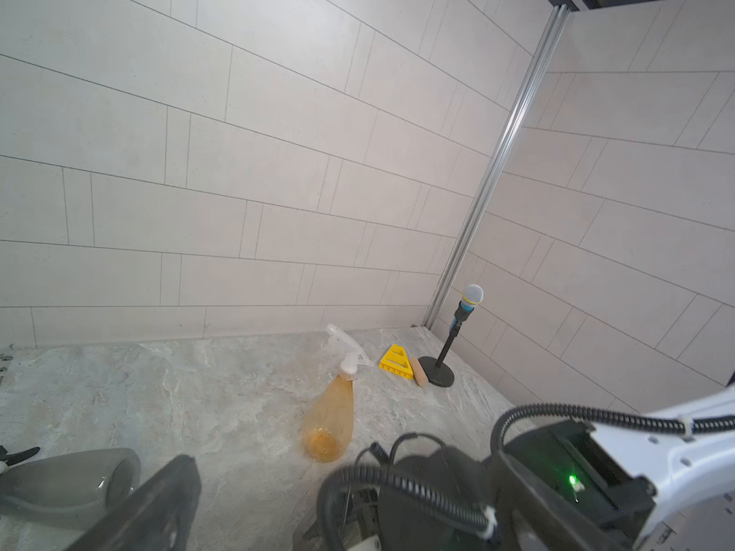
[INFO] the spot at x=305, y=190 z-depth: 723mm
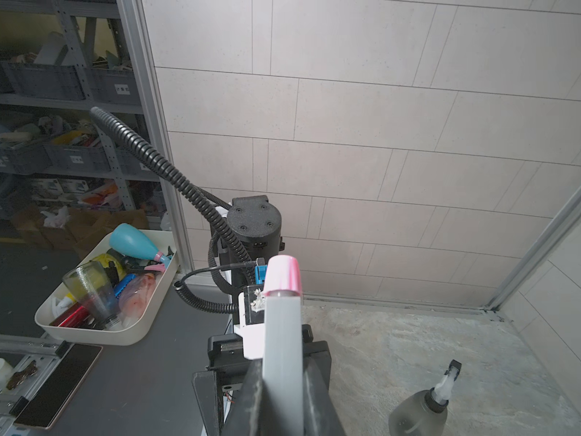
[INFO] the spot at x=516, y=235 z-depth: 703mm
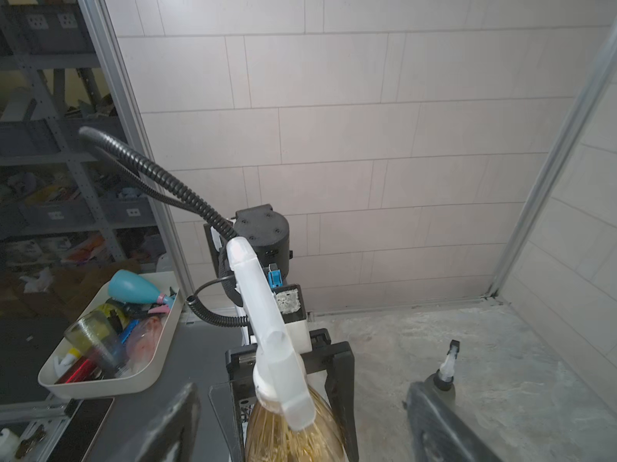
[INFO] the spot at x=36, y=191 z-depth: 1872mm
